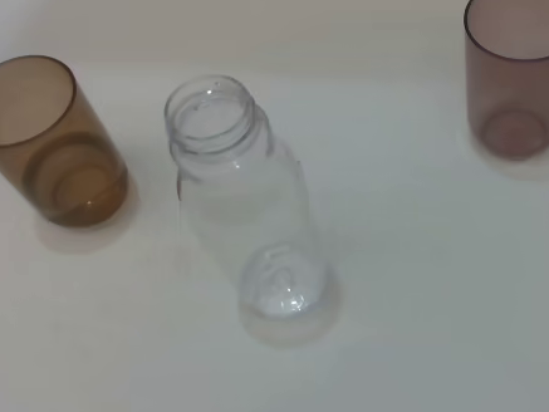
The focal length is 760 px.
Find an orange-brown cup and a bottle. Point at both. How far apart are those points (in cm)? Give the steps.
Orange-brown cup: at (34, 126), depth ≈ 45.4 cm
Bottle: at (240, 178), depth ≈ 34.4 cm
Offset in the image plane ≈ 14.6 cm
Depth offset = 45.4 − 34.4 = 11.0 cm
Total distance = √(offset in the image plane² + depth offset²) = √(14.6² + 11.0²) = 18.3 cm
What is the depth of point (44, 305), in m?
0.470
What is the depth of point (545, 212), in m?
0.475
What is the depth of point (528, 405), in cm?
41.6
